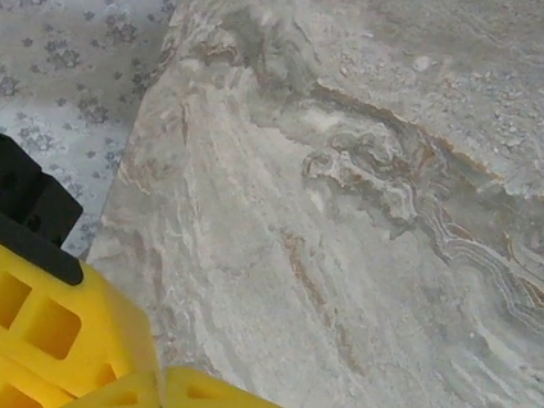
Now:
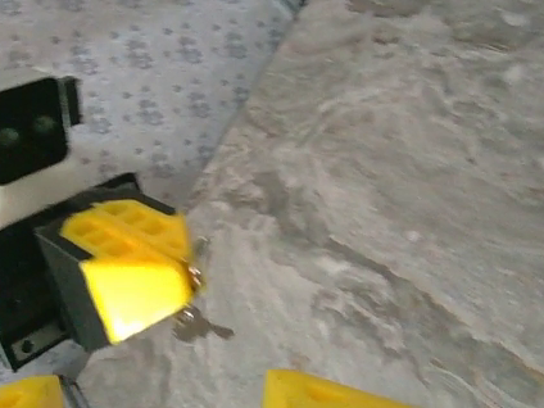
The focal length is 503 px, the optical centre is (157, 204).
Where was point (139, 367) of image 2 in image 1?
[132, 264]
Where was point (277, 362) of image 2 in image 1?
[269, 247]
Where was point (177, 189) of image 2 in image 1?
[146, 52]
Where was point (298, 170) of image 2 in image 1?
[272, 0]
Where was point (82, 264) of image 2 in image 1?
moved
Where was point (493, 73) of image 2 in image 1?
out of view
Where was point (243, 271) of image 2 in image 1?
[222, 141]
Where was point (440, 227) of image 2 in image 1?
[458, 44]
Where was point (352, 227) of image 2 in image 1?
[343, 65]
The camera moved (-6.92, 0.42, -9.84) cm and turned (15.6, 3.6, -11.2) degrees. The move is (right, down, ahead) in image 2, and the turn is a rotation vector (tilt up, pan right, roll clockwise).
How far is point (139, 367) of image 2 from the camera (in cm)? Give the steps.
In image 1: (132, 264)
Lens distortion: small
With the camera's turn undone = (132, 264) rotated by (-15.6, -3.6, 11.2) degrees = (71, 401)
Parallax in x = 71 − 139 = -68 px
Pixels from centre = 71 − 157 = -86 px
Depth = (focal length × move right − pixels from centre × move ahead) / parallax = (503 × (-6.92) − (-86) × (-9.84)) / (-68) = (-3480.76 − 846.24) / (-68) = -4327 / (-68) = 63.6 cm
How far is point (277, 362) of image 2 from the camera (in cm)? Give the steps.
In image 1: (269, 247)
Lens distortion: small
With the camera's turn undone = (269, 247) rotated by (-15.6, -3.6, 11.2) degrees = (218, 409)
Parallax in x = 218 − 277 = -59 px
Pixels from centre = 218 − 157 = 61 px
Depth = (focal length × move right − pixels from centre × move ahead) / parallax = (503 × (-6.92) − 61 × (-9.84)) / (-59) = (-3480.76 − (-600.24)) / (-59) = -2880.52 / (-59) = 48.8 cm
